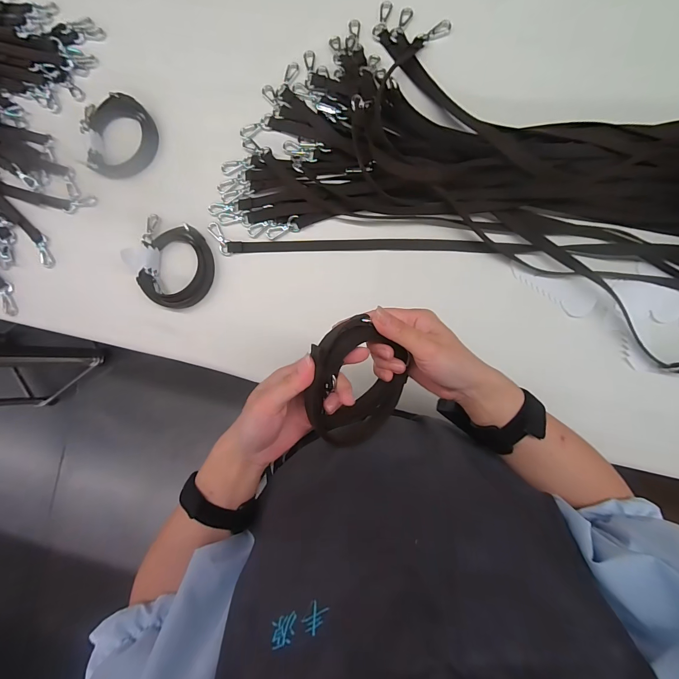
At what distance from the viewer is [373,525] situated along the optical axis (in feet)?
0.851

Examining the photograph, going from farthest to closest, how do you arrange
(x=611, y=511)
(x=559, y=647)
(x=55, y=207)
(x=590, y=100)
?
(x=590, y=100), (x=55, y=207), (x=611, y=511), (x=559, y=647)

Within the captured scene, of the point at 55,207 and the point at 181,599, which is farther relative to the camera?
the point at 55,207

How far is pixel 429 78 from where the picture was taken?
48.0 cm

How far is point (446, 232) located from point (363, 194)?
128mm

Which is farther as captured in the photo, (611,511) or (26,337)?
(26,337)

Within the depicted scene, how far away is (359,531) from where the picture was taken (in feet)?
0.843

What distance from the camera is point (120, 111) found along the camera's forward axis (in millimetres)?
525

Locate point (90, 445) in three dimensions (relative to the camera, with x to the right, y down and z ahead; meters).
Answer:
(-1.143, 0.484, 1.525)

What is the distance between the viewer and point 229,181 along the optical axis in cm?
51.0

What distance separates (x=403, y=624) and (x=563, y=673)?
0.080 meters

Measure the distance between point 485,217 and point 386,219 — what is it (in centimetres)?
14.0

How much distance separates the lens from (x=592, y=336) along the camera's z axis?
1.523 feet

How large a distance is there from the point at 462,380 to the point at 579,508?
0.162 meters

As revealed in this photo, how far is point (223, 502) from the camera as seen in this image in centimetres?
30.9

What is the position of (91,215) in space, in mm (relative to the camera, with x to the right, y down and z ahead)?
(-399, -199, 534)

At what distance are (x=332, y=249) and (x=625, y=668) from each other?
0.485m

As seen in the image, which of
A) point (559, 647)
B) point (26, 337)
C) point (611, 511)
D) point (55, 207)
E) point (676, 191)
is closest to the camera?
point (559, 647)

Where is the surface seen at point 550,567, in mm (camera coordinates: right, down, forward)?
(138, 149, 217)

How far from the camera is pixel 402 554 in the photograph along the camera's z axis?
0.234 m

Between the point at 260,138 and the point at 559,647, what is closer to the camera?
the point at 559,647

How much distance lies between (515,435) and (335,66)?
0.558 meters

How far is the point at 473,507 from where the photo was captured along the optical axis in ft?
0.849
